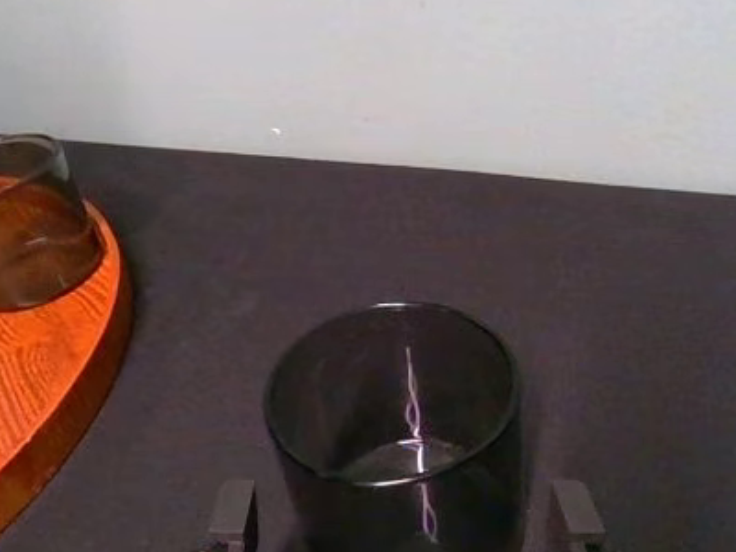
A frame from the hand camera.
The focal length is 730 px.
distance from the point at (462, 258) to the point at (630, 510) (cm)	14
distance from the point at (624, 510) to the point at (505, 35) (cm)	23
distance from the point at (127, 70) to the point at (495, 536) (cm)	39
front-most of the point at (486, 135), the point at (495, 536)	point at (495, 536)
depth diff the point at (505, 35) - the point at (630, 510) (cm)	14
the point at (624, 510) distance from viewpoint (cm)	21
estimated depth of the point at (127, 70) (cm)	47
